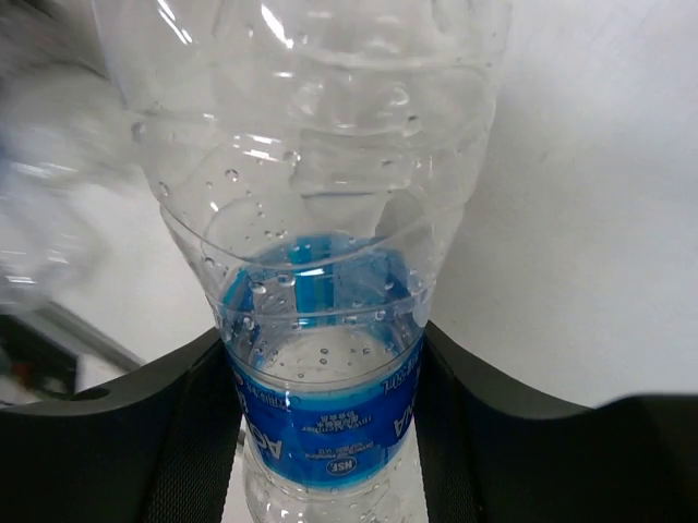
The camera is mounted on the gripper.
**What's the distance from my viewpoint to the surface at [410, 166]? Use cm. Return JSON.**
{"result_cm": 18.7}

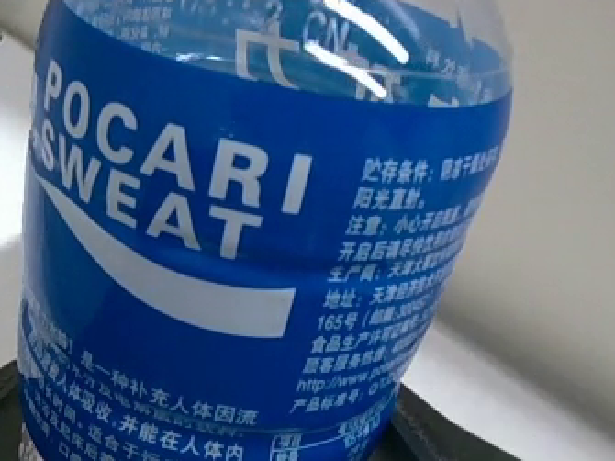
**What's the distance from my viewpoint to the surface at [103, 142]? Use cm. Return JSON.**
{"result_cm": 7.8}

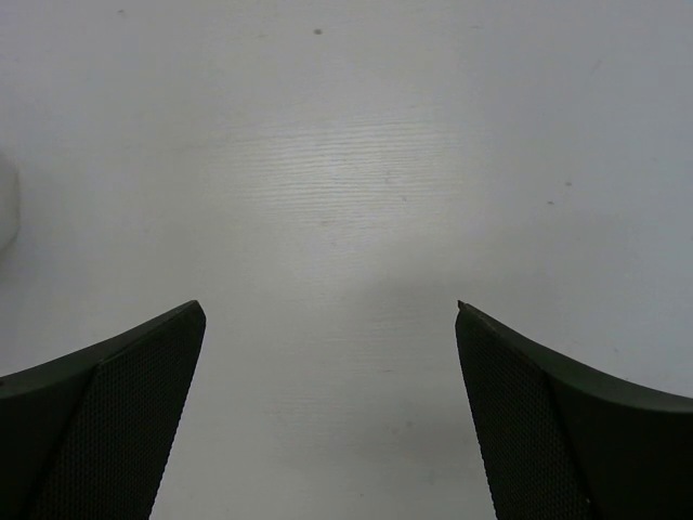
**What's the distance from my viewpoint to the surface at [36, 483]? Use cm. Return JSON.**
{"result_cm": 7.2}

